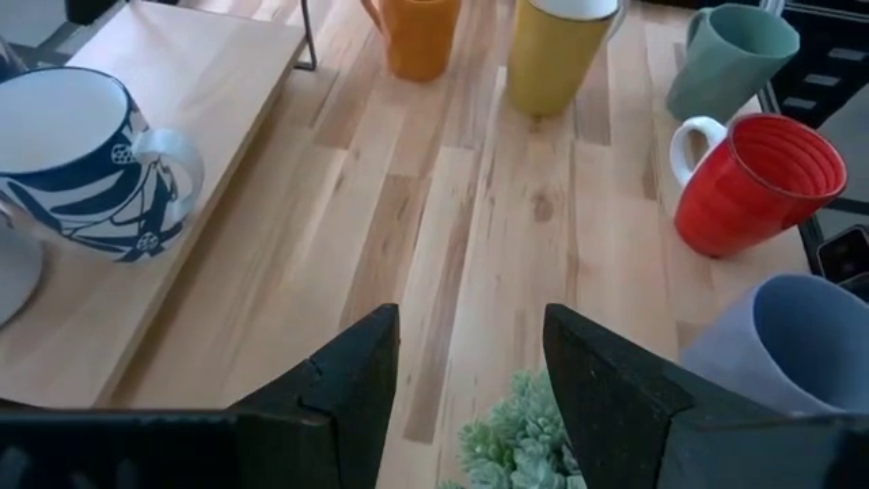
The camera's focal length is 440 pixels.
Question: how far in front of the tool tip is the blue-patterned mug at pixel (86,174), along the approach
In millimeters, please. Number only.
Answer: 133

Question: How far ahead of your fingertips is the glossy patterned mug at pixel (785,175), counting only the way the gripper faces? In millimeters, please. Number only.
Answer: 268

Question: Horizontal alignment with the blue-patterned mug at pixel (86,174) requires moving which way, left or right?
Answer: left

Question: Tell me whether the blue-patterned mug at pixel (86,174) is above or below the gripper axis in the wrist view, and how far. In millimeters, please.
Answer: 14 up

